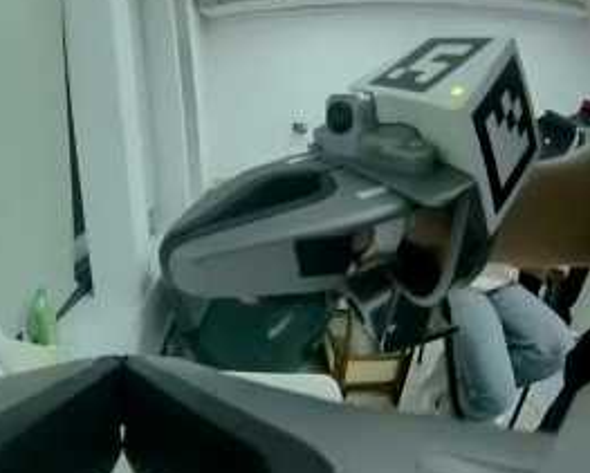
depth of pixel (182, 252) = 0.14 metres
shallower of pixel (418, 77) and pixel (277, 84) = pixel (418, 77)
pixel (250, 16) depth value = 3.58 metres
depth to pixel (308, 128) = 4.09 metres
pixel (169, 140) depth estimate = 2.01 metres
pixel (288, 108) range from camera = 3.98 metres
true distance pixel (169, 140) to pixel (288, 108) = 2.28 metres
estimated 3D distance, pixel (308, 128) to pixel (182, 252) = 4.15 metres
